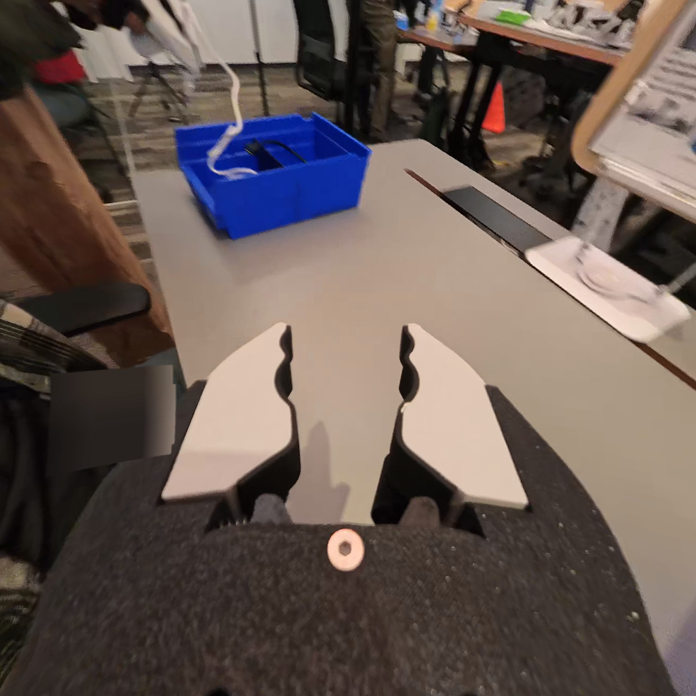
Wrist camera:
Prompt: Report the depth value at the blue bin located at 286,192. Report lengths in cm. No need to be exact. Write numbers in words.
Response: Forty-eight centimetres.

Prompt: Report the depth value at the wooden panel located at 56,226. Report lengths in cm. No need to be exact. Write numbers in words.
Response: Sixty-one centimetres.

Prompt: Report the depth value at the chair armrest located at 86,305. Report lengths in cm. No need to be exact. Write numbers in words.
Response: Forty-five centimetres.

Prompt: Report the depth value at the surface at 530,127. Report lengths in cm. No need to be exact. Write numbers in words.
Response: Three hundred thirty-six centimetres.

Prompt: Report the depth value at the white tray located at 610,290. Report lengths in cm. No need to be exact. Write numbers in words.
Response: Forty-nine centimetres.

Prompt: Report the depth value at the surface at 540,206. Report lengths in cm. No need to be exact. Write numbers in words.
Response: Two hundred twenty-six centimetres.

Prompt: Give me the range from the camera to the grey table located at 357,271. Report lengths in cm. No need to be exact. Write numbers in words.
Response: Forty-eight centimetres.

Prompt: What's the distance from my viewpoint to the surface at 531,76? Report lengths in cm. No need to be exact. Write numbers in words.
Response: Two hundred sixteen centimetres.

